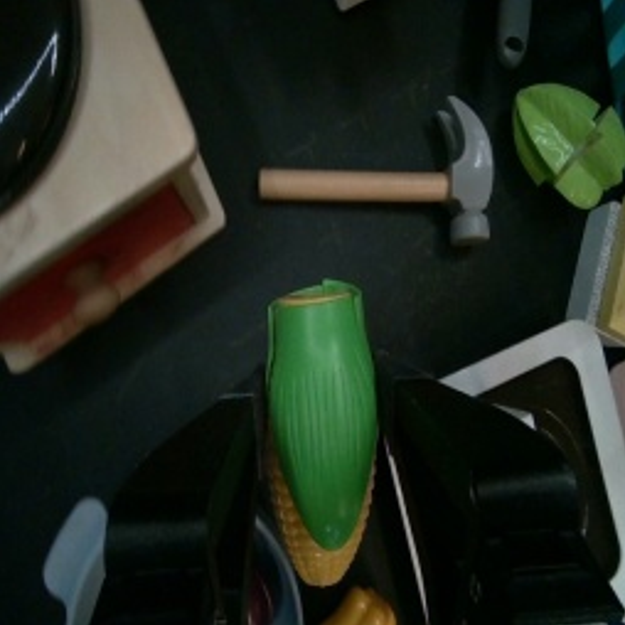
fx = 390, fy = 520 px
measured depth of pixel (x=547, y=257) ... 11.0 in.
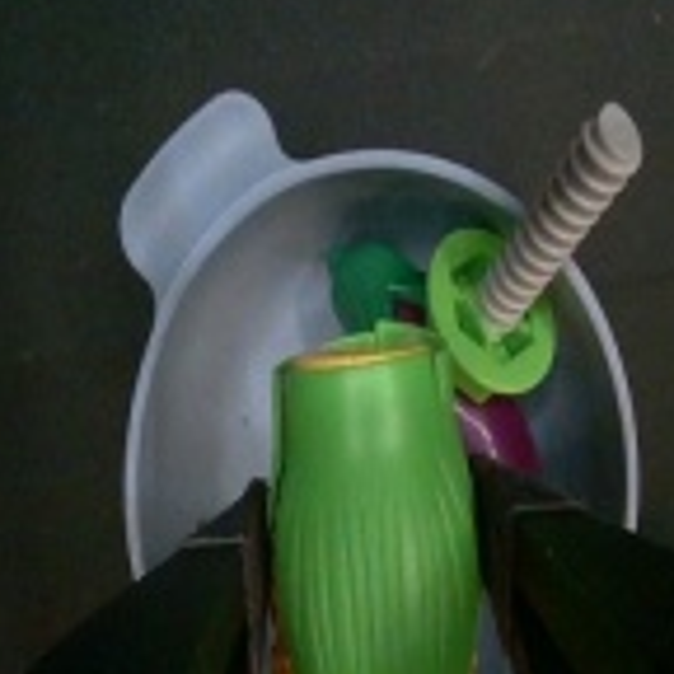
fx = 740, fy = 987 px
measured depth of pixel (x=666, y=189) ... 8.5 in.
